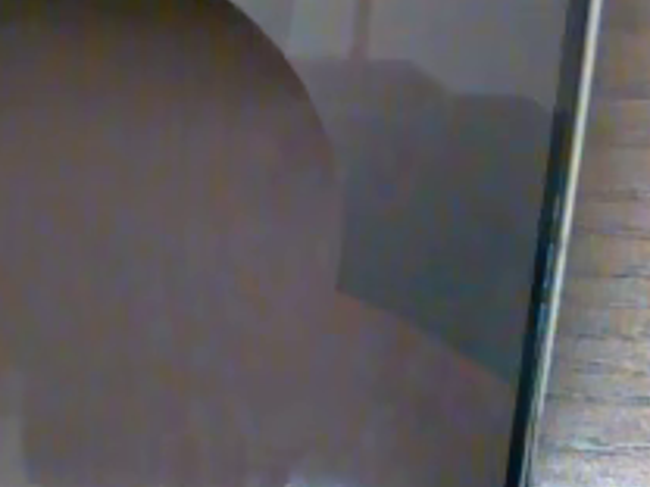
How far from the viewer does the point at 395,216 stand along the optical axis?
0.09 meters

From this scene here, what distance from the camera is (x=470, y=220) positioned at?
8.7 centimetres

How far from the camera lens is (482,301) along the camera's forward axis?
0.09 metres

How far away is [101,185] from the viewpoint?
0.08 metres

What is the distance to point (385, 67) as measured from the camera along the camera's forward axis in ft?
0.26

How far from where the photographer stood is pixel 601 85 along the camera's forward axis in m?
0.09

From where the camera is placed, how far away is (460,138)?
0.276ft

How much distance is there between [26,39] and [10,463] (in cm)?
3.7

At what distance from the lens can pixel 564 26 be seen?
0.273ft

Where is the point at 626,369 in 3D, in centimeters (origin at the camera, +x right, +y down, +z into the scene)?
(2.5, 1.1, 9.8)

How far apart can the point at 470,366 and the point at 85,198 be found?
0.119 ft

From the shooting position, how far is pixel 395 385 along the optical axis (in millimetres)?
91

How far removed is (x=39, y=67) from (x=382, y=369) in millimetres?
39

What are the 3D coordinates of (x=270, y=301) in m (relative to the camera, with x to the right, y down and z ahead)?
(-0.005, 0.005, 0.085)

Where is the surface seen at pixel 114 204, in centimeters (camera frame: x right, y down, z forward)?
(-1.7, -0.3, 7.8)
